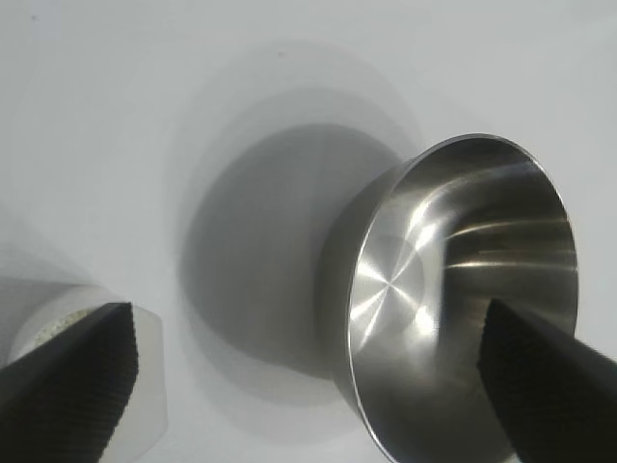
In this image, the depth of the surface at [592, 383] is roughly 8 centimeters.
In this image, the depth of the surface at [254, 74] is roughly 34 centimeters.
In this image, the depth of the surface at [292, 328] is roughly 36 centimeters.
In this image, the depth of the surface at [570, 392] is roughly 9 centimeters.
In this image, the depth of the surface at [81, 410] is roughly 10 centimeters.
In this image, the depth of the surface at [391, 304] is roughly 37 centimeters.
